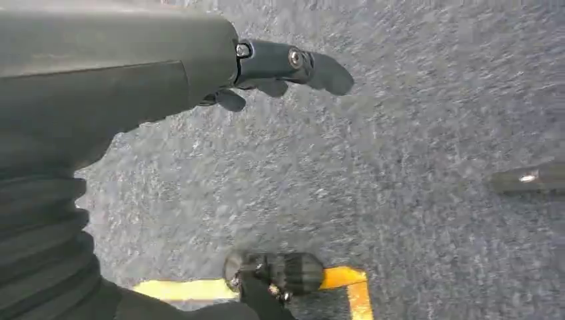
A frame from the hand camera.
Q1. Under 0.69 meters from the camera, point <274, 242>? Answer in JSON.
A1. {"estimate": true}

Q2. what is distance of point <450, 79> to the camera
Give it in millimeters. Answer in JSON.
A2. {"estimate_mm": 325}

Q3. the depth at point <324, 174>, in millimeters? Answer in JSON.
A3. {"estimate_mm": 366}

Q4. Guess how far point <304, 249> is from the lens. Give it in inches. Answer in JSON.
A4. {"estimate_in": 14.8}

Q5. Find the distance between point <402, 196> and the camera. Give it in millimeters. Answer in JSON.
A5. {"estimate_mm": 341}

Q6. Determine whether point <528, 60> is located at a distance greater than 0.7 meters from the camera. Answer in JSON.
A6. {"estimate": false}

